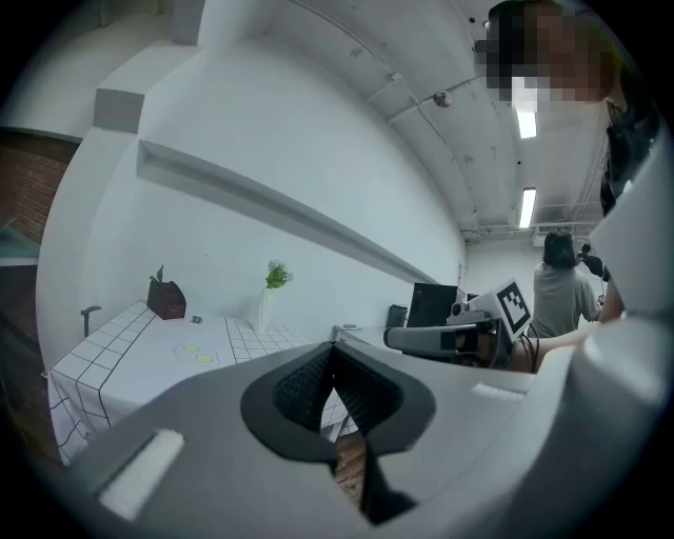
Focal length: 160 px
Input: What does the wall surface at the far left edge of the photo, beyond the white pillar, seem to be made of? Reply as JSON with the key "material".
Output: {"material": "brick"}
Input: Along the viewing direction, how far away is the white vase at (x=260, y=312)? Reply in plain English.
Output: The estimated depth of the white vase at (x=260, y=312) from the camera is 26.5 inches.
Input: Range to point (x=269, y=181)? Reply in plain English.
Output: Point (x=269, y=181) appears at a camera distance of 30.1 inches.
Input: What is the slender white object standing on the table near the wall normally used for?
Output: It is normally used for holding and displaying flowers.
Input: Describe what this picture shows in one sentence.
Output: A fisheye view past a gray gripper with dark textured jaws shows a white room with a cloth-covered table holding a few items, plus people on the right side.
Input: which one is more distant point (x=248, y=201) or the flowers at (x=276, y=276)
Reply in plain English.
Output: Given point (x=248, y=201) and the flowers at (x=276, y=276), the farther one from the lens is point (x=248, y=201).
